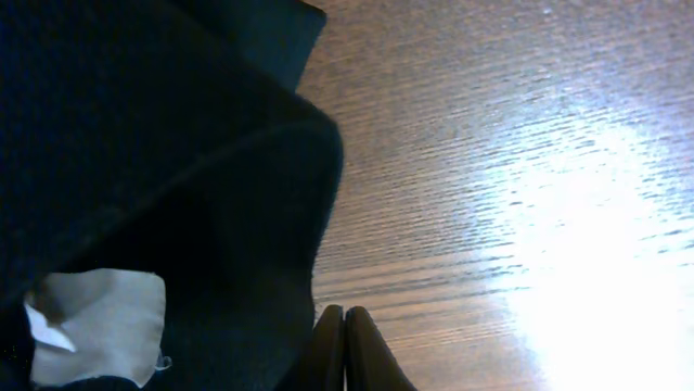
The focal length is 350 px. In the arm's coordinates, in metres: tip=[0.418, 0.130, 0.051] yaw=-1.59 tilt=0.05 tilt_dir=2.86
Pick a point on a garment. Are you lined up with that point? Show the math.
Garment: pixel (171, 158)
Spot straight below the gripper: (346, 213)
Error right in the image ≈ -0.037 m
Error up in the image ≈ 0.047 m
Image right, in the arm's axes = (cos(yaw), sin(yaw)) = (cos(-1.59), sin(-1.59)) = (-0.019, -1.000)
Image up, in the arm's axes = (-sin(yaw), cos(yaw)) = (1.000, -0.019)
Move = error right * image right + error up * image up = -0.037 * (-0.019, -1.000) + 0.047 * (1.000, -0.019) = (0.048, 0.036) m
Goal = tip + move = (0.418, 0.130) + (0.048, 0.036) = (0.466, 0.166) m
Distance to move = sqrt(0.048^2 + 0.036^2) = 0.060 m
Lined up (within 0.02 m)? 0.060 >= 0.02, so no
